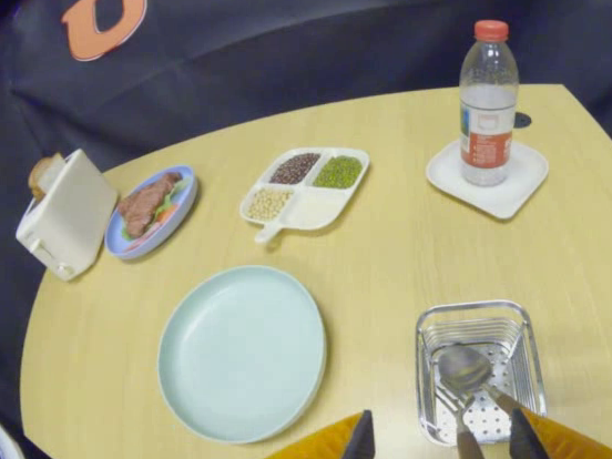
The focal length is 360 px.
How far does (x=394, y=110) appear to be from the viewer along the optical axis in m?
0.614

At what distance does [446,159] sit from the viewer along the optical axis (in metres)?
0.454

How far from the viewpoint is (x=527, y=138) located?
459 mm

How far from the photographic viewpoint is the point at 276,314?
373 mm

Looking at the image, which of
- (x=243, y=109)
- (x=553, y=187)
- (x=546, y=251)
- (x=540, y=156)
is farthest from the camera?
(x=243, y=109)

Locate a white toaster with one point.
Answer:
(63, 214)

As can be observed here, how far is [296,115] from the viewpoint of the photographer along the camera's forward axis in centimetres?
71.4

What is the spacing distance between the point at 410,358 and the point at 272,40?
77.8cm

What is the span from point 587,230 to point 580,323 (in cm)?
14.1

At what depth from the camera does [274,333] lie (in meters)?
0.359

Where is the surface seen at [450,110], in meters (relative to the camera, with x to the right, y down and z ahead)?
(0.235, -0.249, 0.565)

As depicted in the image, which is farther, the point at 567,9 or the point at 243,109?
the point at 243,109

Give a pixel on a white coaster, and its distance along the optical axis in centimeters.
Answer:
(501,197), 38.0 centimeters

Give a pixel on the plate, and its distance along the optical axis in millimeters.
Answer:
[242, 353], 359 millimeters

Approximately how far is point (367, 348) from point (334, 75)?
69.2cm

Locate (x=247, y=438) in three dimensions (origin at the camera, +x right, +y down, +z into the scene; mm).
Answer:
(-75, 206, 273)

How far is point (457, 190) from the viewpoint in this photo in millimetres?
410

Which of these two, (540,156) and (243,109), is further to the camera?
(243,109)

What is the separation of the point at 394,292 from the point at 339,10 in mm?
677

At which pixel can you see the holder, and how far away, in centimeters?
[481,369], 24.1 centimeters

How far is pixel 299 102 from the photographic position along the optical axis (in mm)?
829

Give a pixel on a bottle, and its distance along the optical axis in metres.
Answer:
(487, 103), 0.316 metres
